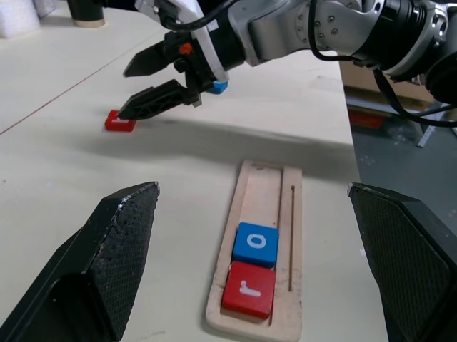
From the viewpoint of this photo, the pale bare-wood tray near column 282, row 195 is 26.1cm away.
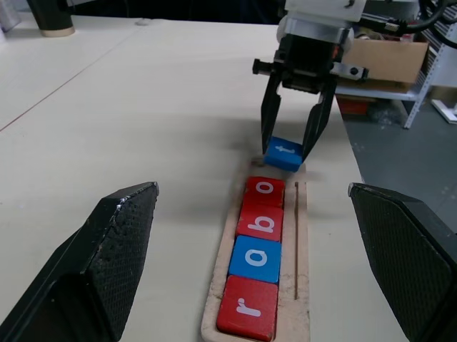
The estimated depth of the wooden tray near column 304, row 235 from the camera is 20.9cm.
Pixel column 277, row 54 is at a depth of 23.4cm.
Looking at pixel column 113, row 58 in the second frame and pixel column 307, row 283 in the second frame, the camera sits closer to pixel column 307, row 283 in the second frame.
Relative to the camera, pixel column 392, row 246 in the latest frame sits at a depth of 7.7cm.
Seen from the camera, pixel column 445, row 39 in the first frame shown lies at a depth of 23.0cm.
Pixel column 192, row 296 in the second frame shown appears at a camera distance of 17.5cm.
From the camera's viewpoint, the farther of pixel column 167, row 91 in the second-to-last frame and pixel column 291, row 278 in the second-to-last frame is pixel column 167, row 91 in the second-to-last frame.
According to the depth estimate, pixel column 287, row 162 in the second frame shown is 23.1cm from the camera.
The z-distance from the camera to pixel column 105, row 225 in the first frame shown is 6.6cm.
